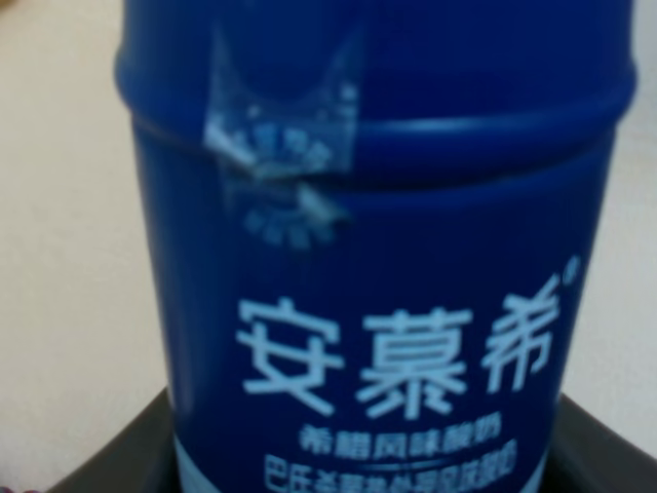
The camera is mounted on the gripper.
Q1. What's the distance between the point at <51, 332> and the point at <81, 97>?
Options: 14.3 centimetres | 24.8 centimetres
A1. 14.3 centimetres

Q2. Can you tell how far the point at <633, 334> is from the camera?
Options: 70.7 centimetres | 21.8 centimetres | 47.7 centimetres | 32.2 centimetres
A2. 32.2 centimetres

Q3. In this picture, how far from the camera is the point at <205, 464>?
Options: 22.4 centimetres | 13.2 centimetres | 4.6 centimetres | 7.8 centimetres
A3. 7.8 centimetres

